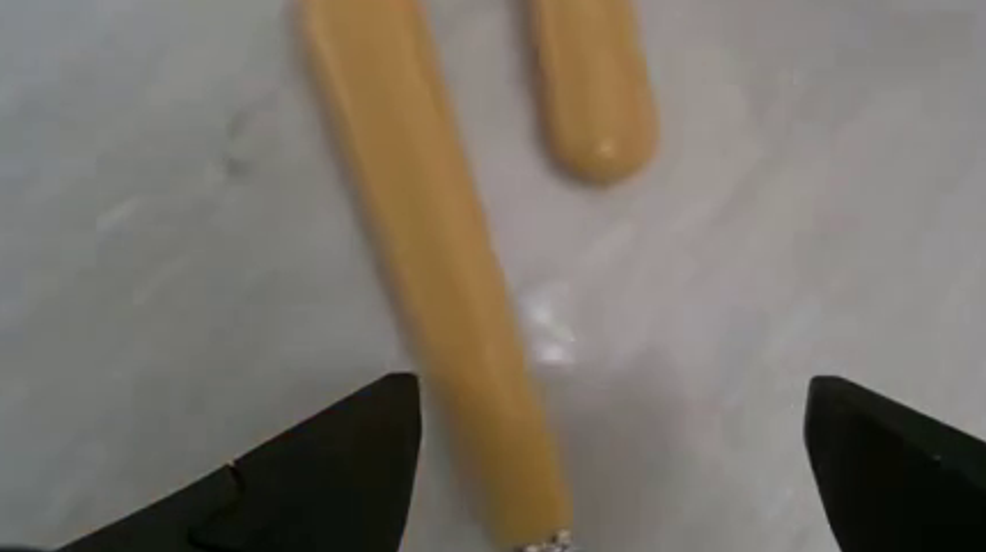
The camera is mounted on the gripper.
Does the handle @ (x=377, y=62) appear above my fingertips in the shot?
Yes.
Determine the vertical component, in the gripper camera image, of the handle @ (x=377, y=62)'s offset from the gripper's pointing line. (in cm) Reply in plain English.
Approximately 4.7cm up.
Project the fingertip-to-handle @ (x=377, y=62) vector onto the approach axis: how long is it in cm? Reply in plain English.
About 2.3cm.
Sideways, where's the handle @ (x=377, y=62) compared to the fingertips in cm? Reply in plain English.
Close to 3.6cm left.
